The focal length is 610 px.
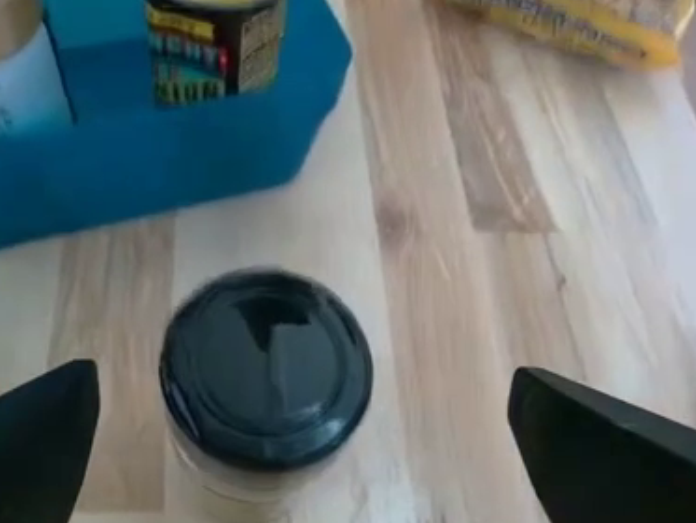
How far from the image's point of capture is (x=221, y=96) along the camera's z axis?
8.58 inches

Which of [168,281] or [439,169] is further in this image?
[439,169]

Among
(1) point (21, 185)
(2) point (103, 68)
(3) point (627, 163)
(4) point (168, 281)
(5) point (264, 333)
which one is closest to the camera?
(5) point (264, 333)

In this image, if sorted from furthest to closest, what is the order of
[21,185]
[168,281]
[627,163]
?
1. [627,163]
2. [168,281]
3. [21,185]

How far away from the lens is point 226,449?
11.2 centimetres

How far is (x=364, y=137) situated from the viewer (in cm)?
29.8

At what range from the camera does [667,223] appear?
305mm

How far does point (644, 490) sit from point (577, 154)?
10.21 inches

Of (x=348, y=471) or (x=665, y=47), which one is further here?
(x=665, y=47)

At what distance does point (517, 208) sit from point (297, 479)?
20.2cm

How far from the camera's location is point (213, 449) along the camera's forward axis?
4.39 inches

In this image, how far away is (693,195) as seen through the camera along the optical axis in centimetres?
31.7

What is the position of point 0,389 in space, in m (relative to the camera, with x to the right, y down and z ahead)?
(-0.128, 0.047, 0.204)

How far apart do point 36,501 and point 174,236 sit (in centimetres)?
18.3

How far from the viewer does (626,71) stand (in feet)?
1.160

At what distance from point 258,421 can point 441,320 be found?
0.151 metres

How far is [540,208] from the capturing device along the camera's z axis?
11.61 inches

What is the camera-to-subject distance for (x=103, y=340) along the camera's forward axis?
0.222m

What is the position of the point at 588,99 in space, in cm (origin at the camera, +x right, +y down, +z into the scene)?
(12.1, -8.3, 33.8)

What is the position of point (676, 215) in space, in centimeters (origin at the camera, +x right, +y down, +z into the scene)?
(15.0, -2.1, 30.8)

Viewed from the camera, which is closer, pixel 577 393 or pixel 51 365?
pixel 577 393

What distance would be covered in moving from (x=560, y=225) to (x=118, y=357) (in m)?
0.203

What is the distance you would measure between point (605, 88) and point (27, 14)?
0.942 feet
